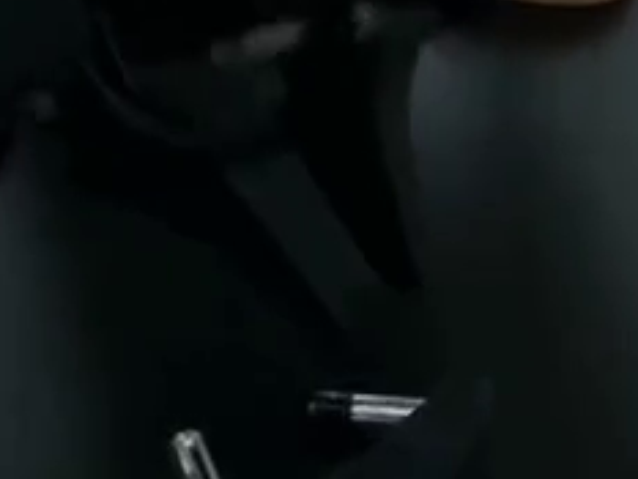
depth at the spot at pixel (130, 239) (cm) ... 33.9
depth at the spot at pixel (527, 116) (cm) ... 40.4
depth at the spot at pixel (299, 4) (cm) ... 24.1
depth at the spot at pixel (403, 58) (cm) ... 25.7
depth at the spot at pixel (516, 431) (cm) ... 27.3
